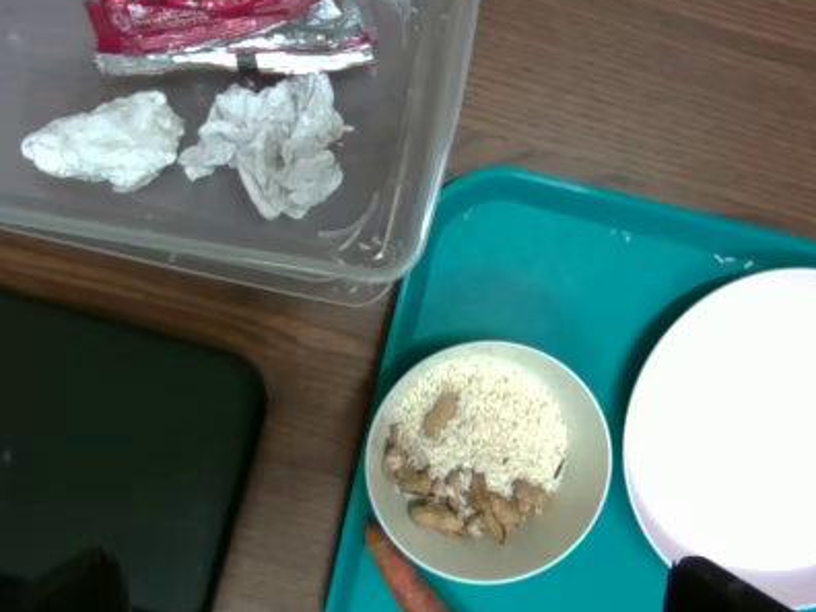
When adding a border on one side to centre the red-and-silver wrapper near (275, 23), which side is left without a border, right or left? right
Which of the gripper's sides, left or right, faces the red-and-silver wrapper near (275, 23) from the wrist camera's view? left
